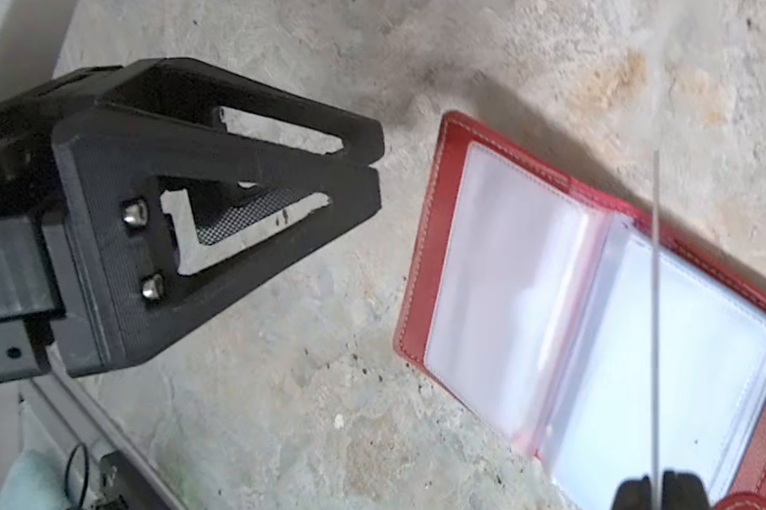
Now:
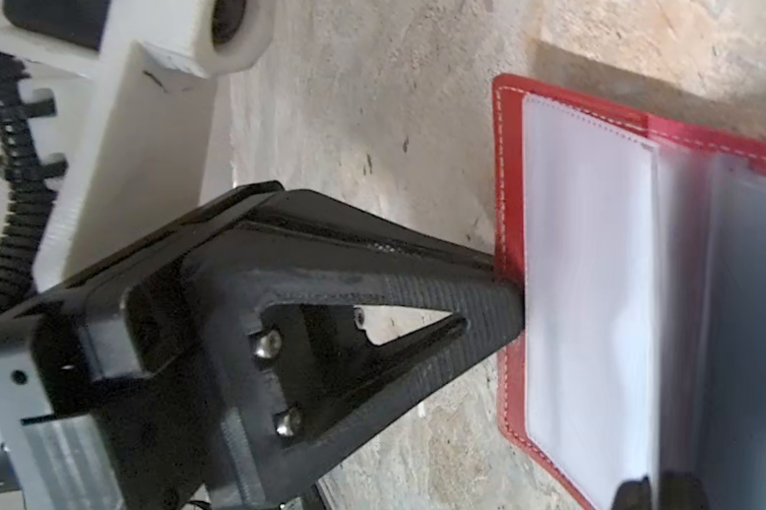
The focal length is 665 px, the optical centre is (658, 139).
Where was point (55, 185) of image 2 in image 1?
moved
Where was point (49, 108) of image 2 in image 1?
moved
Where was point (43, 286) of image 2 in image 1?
moved
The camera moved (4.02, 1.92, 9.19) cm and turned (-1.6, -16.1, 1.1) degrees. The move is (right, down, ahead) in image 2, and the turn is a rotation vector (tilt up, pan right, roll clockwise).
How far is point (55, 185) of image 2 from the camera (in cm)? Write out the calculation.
Same point in image 1: it moved, so can't triangulate
Depth by eye ≈ 17.3 cm
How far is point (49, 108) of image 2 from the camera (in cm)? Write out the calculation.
Same point in image 1: it moved, so can't triangulate
Depth by eye ≈ 16.8 cm
